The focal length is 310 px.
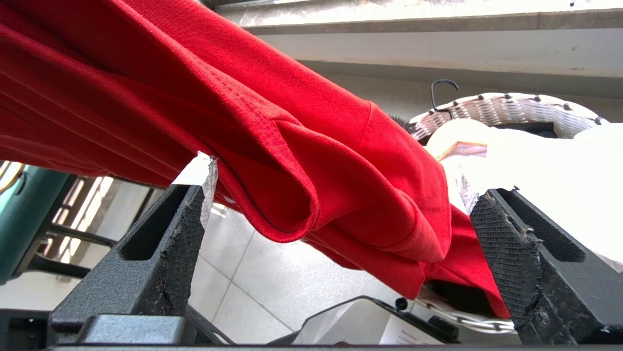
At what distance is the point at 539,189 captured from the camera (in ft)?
1.432

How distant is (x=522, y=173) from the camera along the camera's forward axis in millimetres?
459

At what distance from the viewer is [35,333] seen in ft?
1.343

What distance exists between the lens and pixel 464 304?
488 mm

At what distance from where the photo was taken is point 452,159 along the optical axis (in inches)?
21.15

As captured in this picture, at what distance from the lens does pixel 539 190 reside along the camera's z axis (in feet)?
1.426

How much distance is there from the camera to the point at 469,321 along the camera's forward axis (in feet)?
1.445
